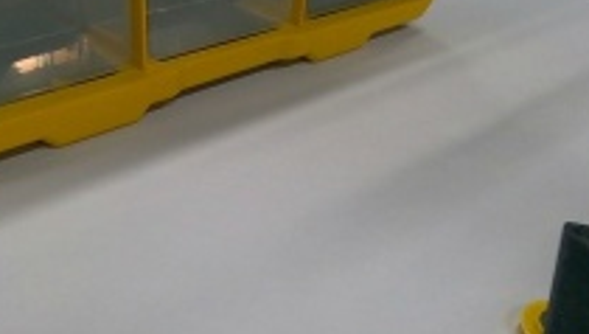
depth of pixel (492, 282)
(in m) Number only.
0.258

What's the range from the camera to pixel (68, 301)? (in m) Number only.
0.213

Looking at this photo, what's the depth of pixel (438, 245)? (in m) Number only.
0.273

Tell me the distance from the viewpoint to pixel (408, 138). (in m) Number only.
0.347

Pixel (15, 147) is how far from the camera? (in m) Number only.
0.289

At what distance from the camera does pixel (12, 46) appear? (in m) Number only.
0.270

Work out how far pixel (492, 282) is from pixel (438, 245). (in m) Number only.
0.026

What's the range from the camera to pixel (408, 279)? (in m) Number only.
0.253

